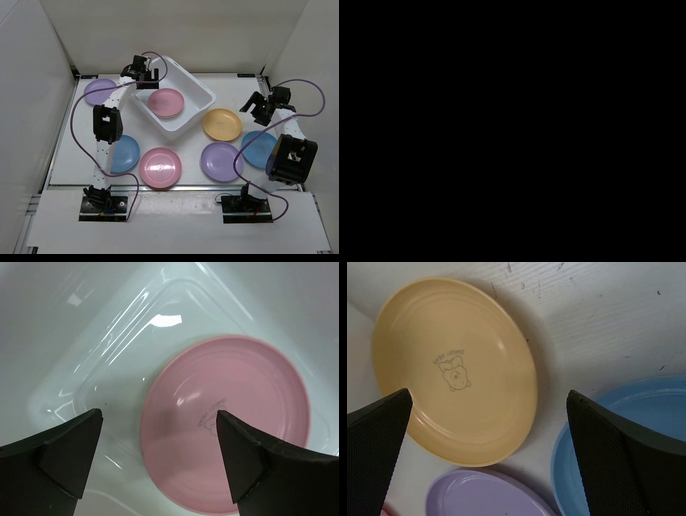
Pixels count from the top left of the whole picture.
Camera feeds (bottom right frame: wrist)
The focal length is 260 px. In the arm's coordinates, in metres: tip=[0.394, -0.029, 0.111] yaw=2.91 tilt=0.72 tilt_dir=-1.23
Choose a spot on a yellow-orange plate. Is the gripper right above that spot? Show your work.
Yellow-orange plate: at (455, 369)
Going straight down, the gripper lands at: (542, 354)
Offset right in the picture ≈ -0.093 m
Offset up in the picture ≈ -0.027 m
Picture right, in the arm's axes = (cos(yaw), sin(yaw)) = (cos(2.91), sin(2.91)) = (-0.973, 0.230)
Picture up, in the arm's axes = (-sin(yaw), cos(yaw)) = (-0.230, -0.973)
Move = offset right · picture right + offset up · picture up = -0.093 · (-0.973, 0.230) + (-0.027) · (-0.230, -0.973) = (0.097, 0.005) m
Goal = tip + move = (0.394, -0.029) + (0.097, 0.005) = (0.491, -0.024) m
Distance to move = √(0.097² + 0.005²) = 0.097 m
Lined up (within 0.02 m)? 0.097 ≥ 0.02, so no
